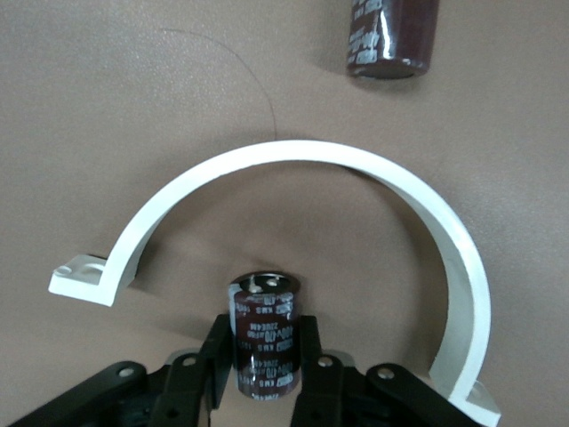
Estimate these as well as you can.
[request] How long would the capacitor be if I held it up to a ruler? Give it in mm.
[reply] 52 millimetres
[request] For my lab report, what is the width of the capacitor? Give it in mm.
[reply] 27 millimetres
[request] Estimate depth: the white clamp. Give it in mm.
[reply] 128 millimetres
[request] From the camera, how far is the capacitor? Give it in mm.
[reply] 136 millimetres
